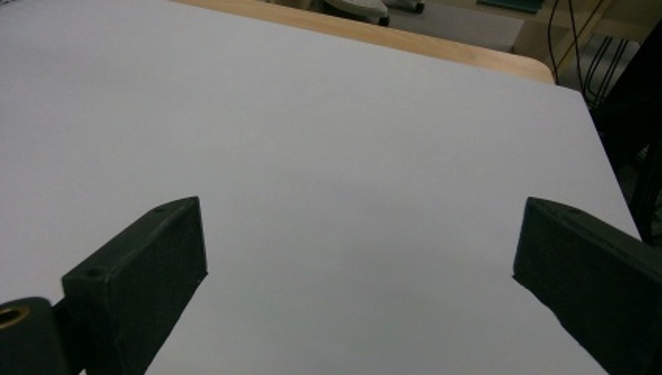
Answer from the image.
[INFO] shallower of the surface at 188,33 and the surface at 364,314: surface at 364,314
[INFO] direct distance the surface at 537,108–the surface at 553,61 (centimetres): 112.1
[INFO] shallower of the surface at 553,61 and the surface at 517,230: surface at 517,230
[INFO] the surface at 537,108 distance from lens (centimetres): 32.0
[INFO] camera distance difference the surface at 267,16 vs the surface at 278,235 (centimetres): 21.9
